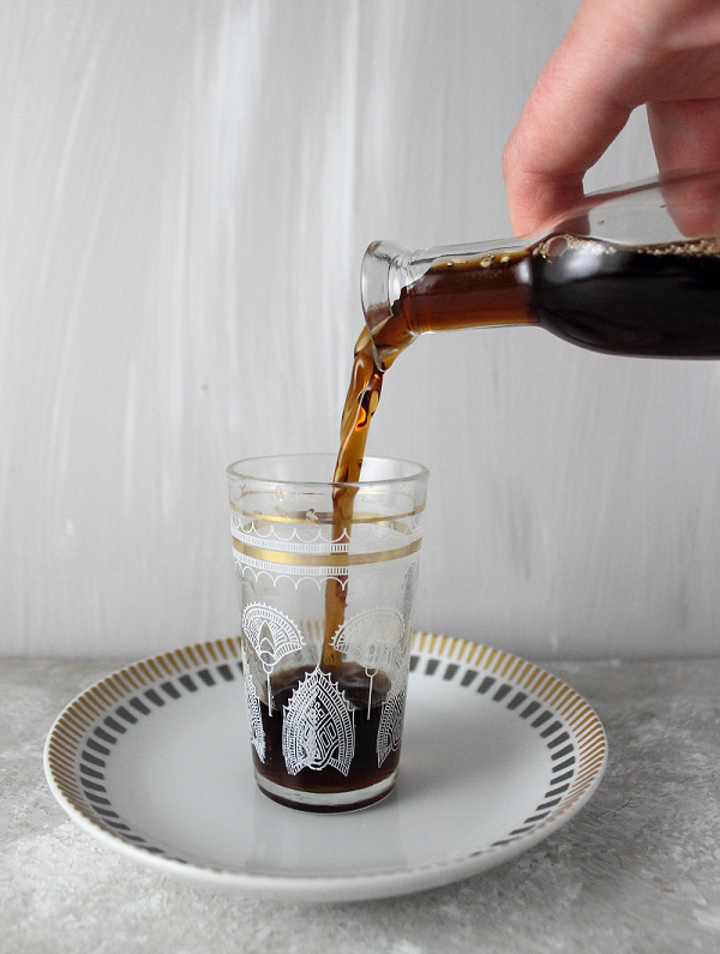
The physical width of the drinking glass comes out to 5.0 cm.
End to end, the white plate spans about 16.9 cm.
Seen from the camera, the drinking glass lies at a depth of 38.4 cm.
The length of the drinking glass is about 10.5 cm.
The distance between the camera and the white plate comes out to 37.0 cm.
